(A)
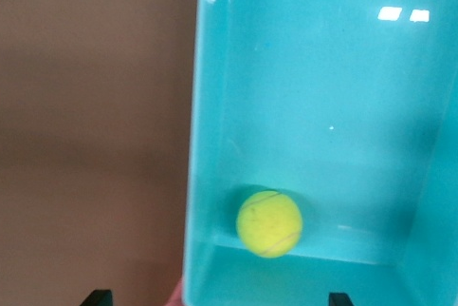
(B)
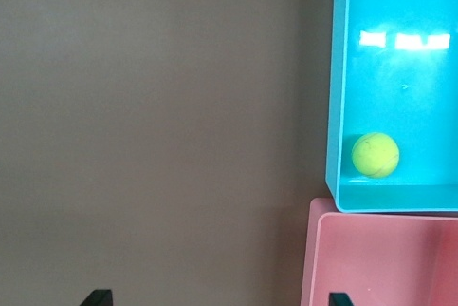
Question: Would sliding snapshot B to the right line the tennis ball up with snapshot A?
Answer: No.

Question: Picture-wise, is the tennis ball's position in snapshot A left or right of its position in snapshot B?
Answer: Left.

